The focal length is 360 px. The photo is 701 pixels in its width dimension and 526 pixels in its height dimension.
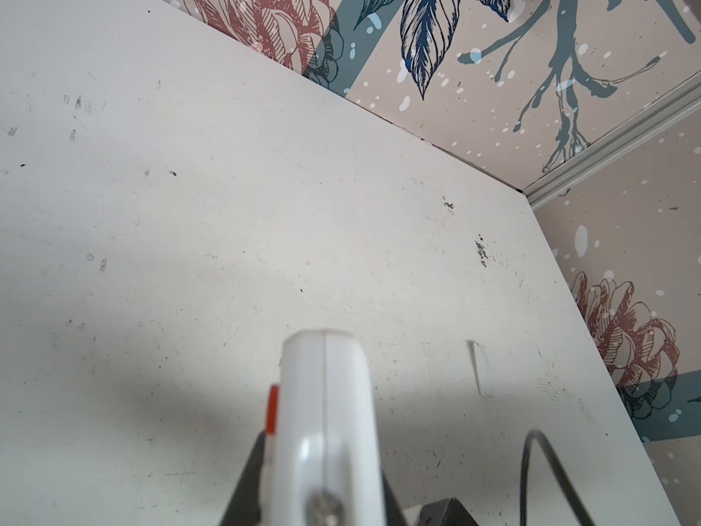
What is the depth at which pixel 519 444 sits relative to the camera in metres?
0.464

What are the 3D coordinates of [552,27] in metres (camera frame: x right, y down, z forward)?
(0.323, -0.359, 0.606)

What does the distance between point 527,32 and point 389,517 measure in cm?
72.1

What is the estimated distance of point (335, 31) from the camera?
21.12 inches

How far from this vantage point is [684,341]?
0.694m

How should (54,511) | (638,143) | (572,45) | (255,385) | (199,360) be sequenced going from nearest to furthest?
(54,511) < (199,360) < (255,385) < (572,45) < (638,143)

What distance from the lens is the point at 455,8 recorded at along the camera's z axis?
0.549m

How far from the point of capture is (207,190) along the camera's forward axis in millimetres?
337

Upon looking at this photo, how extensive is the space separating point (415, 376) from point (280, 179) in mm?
254

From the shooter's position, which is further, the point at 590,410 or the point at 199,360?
the point at 590,410

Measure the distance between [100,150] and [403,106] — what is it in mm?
532

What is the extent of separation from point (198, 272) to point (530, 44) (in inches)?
25.36

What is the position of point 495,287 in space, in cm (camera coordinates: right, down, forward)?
(22.5, 3.4, 60.5)

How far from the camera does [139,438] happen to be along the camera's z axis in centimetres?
22.3

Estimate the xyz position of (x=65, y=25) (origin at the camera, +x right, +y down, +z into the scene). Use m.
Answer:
(-0.283, -0.219, 0.312)

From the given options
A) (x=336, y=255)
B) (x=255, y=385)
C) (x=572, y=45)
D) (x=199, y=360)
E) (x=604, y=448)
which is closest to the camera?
(x=199, y=360)

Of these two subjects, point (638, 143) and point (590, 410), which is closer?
point (590, 410)

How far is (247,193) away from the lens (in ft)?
1.208

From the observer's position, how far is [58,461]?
0.194 meters

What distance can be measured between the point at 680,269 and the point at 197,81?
2.789 feet

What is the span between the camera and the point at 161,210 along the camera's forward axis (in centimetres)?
29.7

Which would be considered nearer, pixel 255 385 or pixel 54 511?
pixel 54 511

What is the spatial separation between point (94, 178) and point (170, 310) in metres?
0.122
